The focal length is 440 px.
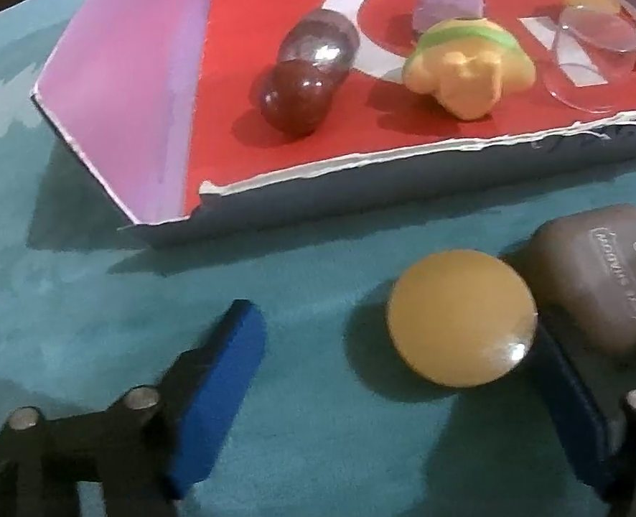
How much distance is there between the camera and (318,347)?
121 millimetres

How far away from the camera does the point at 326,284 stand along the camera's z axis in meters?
0.130

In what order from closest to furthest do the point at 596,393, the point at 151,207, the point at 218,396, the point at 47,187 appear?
1. the point at 596,393
2. the point at 218,396
3. the point at 151,207
4. the point at 47,187

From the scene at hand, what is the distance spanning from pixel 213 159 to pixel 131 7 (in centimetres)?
7.1

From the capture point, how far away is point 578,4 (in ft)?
0.572

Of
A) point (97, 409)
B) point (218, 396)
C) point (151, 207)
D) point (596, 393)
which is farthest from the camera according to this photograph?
point (151, 207)

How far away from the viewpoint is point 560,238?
0.109 metres

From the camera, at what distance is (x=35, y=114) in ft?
0.637

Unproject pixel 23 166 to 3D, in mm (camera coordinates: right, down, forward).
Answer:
(-143, -37, 174)

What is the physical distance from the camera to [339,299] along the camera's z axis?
12.8 cm

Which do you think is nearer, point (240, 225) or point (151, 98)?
point (240, 225)

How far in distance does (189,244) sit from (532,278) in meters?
0.105

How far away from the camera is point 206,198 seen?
10.3 centimetres

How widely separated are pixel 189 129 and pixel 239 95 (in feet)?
0.089

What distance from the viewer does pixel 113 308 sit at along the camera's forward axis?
0.438 feet

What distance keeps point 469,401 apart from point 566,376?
0.034 metres

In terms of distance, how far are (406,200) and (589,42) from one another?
0.326 ft

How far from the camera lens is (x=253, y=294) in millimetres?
132

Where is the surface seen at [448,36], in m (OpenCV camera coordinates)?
(0.043, -0.076, 0.134)

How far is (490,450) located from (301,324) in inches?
2.45

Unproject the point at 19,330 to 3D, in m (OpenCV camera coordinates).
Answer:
(-0.108, 0.030, 0.132)

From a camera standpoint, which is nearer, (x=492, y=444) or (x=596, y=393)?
(x=596, y=393)

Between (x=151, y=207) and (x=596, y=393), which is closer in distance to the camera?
(x=596, y=393)
